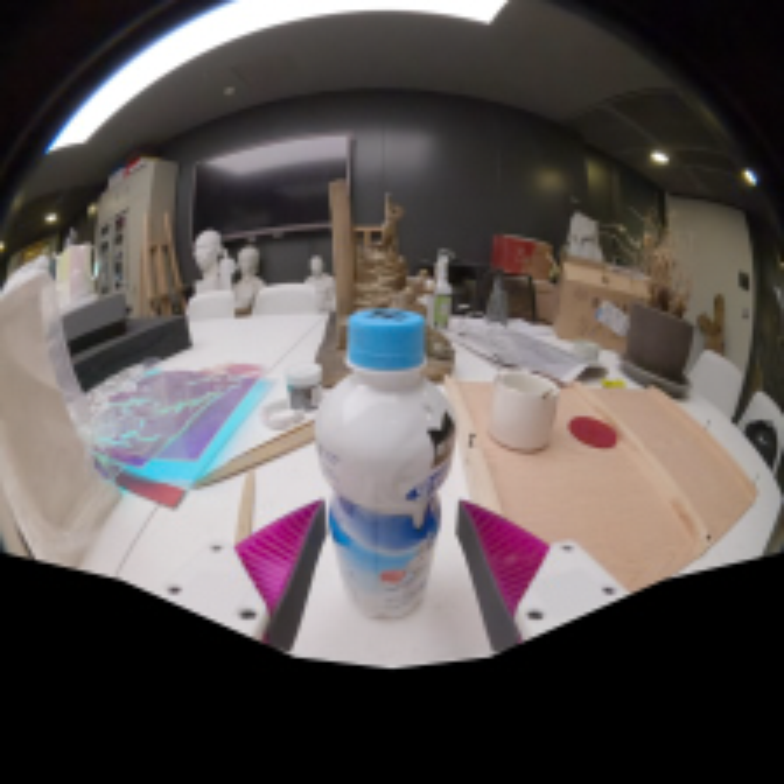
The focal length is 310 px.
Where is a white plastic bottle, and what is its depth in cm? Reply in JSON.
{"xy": [383, 474], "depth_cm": 10.0}
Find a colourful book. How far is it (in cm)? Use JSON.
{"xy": [183, 421], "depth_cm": 35.0}
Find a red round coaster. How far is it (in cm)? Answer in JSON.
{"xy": [593, 432], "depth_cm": 40.4}
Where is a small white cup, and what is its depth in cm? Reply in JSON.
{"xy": [523, 411], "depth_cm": 34.9}
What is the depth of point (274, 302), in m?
1.989
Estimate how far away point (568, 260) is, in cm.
94.8
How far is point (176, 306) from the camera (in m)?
2.309
